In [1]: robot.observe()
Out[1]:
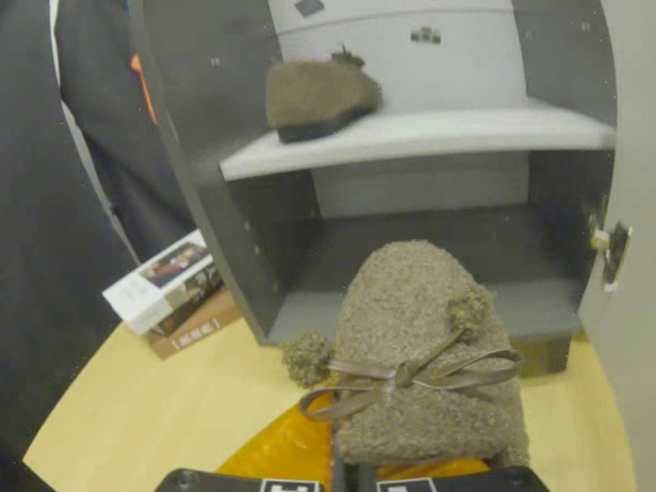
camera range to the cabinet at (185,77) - 9 inches
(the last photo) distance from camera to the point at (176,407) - 17 inches
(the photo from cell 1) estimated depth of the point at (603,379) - 12 inches
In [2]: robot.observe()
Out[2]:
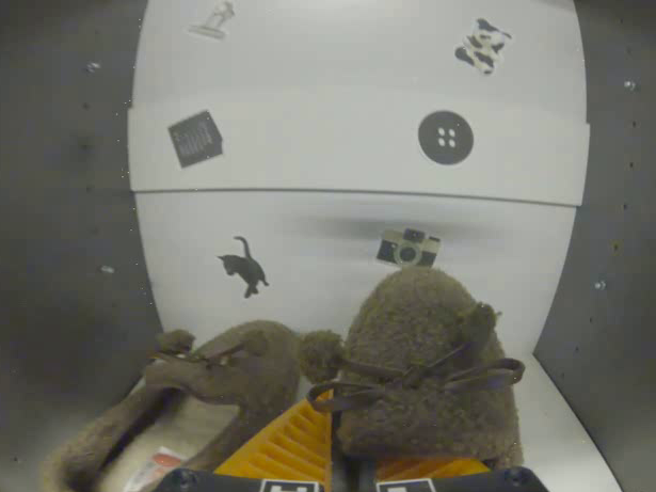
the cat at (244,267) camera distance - 10 inches
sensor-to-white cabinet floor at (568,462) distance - 6 inches
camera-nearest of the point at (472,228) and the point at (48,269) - The point at (48,269)
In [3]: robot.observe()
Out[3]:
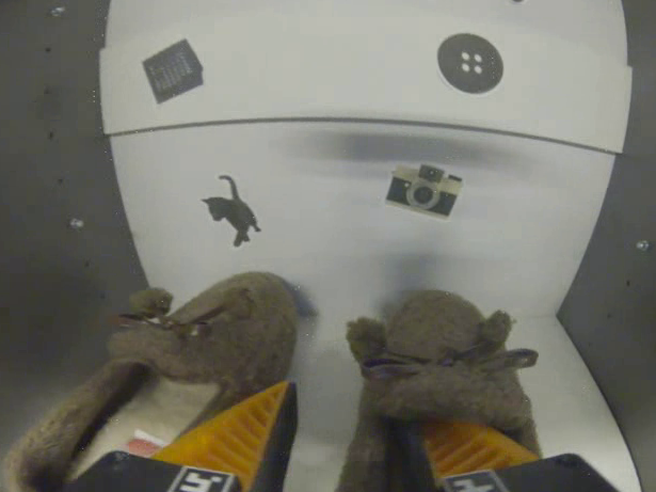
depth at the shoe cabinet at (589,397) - 7 inches
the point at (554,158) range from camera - 7 inches
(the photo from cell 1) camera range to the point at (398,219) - 20 inches
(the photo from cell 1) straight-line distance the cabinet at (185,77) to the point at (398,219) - 15 inches
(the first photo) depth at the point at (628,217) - 7 inches
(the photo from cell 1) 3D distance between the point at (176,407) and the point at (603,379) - 23 inches
